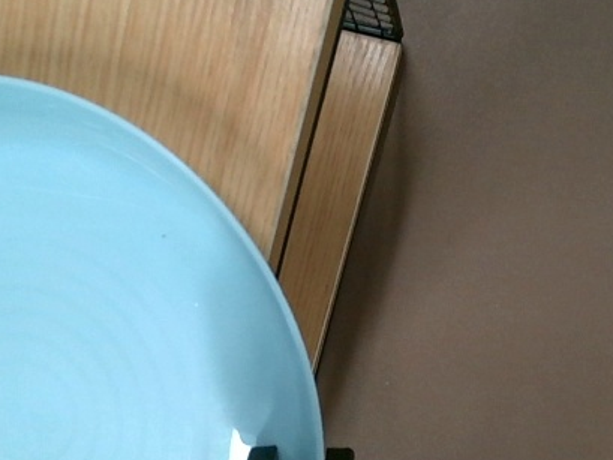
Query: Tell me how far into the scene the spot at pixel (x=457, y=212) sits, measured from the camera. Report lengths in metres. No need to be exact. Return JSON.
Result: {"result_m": 0.30}
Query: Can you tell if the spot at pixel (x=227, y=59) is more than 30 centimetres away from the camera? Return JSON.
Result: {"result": false}
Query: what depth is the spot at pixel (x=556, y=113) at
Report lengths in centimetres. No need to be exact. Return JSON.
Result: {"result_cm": 28}
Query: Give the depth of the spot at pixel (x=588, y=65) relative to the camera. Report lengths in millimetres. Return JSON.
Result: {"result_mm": 278}
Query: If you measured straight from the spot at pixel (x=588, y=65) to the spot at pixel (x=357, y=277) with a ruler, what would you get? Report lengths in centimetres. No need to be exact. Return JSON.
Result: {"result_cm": 16}
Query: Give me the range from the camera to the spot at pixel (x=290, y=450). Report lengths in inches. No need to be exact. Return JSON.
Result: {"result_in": 6}
